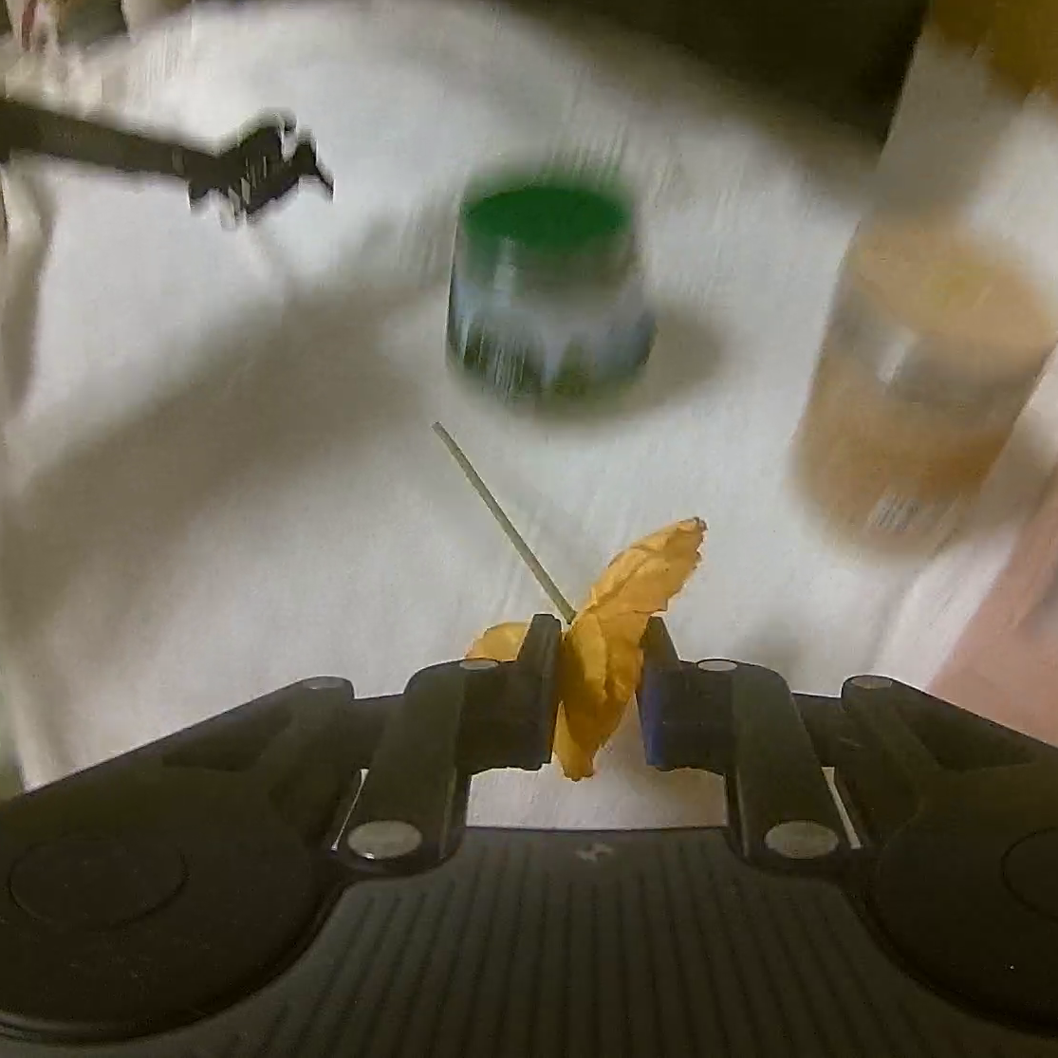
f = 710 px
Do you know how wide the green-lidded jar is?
approx. 2.8 inches

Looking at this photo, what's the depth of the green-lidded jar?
approx. 9.6 inches

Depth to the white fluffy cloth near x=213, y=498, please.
approx. 10.0 inches

